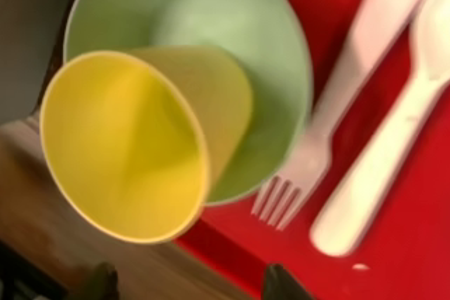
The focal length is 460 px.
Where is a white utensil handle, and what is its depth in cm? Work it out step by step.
Location: (353, 202)
Edge pixels: (360, 156), (394, 177)
Apparent size = sqrt((394 - 360)^2 + (177 - 156)^2) = 40 px
Actual size ≈ 1.8 cm
Depth = focal length * actual size / apparent size = 460 * 1.8 / 40 = 20.7 cm
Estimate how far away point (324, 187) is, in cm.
23.2
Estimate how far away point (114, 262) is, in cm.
32.1
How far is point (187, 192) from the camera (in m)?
0.19
